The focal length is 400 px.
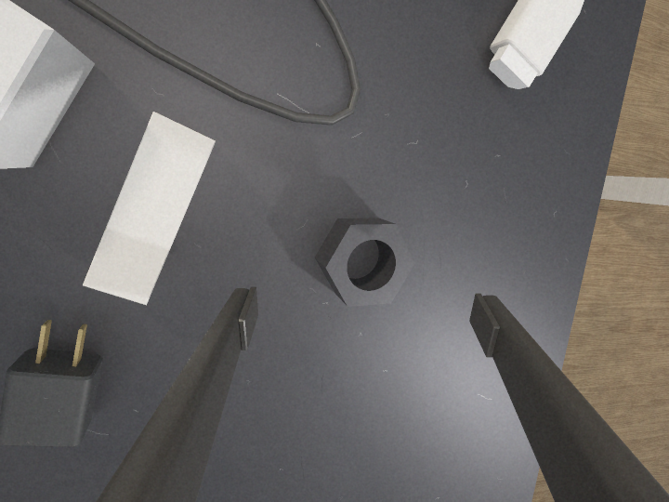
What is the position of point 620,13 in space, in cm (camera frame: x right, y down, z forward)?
(15.6, -13.0, 22.0)

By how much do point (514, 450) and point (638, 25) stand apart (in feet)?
0.880

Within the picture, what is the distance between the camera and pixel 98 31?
6.03 inches

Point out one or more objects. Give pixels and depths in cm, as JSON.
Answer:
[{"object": "plug", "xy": [531, 39], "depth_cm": 18.9}, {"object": "block", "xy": [149, 210], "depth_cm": 15.0}, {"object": "nut", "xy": [384, 270], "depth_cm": 19.9}]

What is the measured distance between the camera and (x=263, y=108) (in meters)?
0.173

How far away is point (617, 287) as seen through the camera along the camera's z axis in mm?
1433

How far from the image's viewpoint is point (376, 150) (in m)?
0.196

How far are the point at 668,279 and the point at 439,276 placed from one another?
1752mm

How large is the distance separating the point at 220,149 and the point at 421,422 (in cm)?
19.0

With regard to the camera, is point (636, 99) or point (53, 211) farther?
point (636, 99)

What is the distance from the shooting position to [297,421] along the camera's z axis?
0.216m

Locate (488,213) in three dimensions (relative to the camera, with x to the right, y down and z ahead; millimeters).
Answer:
(85, -21, 223)

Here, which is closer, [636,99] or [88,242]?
[88,242]

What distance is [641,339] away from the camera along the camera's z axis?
1532 millimetres

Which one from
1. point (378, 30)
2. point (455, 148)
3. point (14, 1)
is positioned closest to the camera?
point (14, 1)

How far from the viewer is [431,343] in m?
0.230

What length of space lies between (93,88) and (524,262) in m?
0.232

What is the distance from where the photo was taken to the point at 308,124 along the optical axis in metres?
0.184
